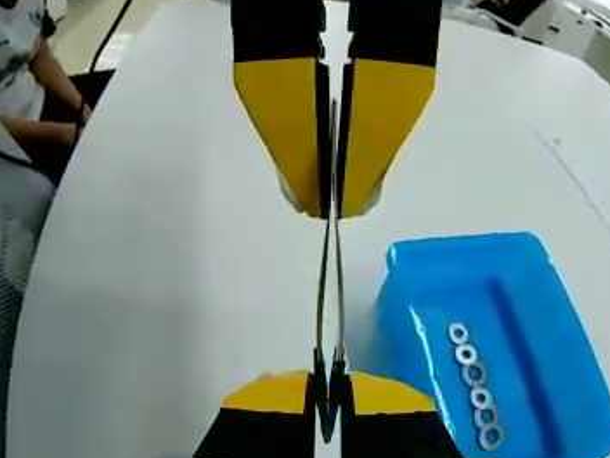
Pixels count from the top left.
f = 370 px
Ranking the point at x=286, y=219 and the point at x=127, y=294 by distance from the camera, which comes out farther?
the point at x=286, y=219
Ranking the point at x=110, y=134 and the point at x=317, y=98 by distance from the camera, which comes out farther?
the point at x=110, y=134
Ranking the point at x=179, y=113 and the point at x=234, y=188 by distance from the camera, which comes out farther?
the point at x=179, y=113
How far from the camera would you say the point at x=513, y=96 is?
about 49.4 cm
